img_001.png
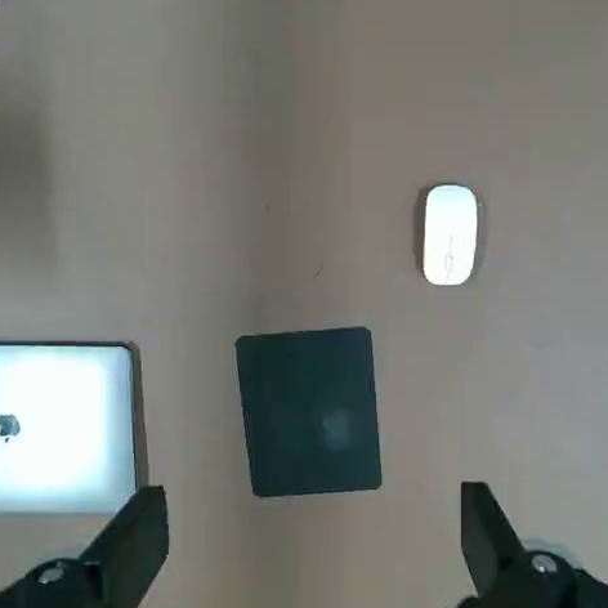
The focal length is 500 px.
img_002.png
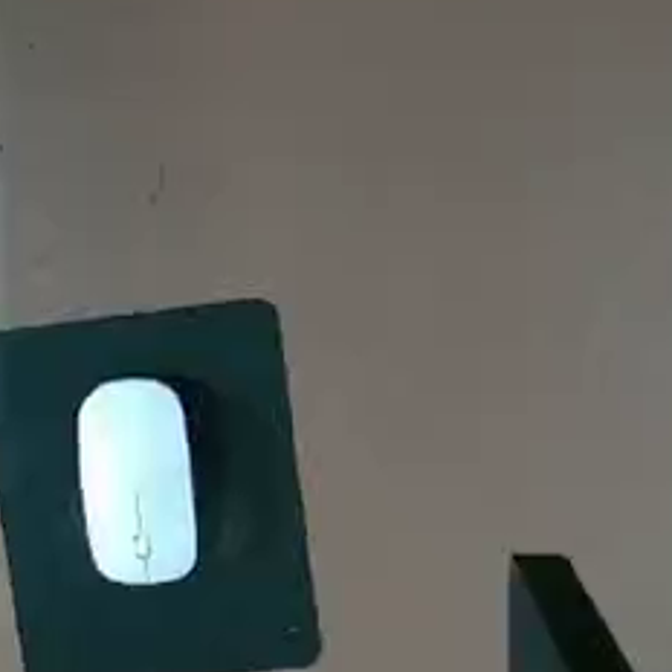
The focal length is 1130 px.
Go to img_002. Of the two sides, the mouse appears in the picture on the left.
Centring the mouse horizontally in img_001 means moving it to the left.
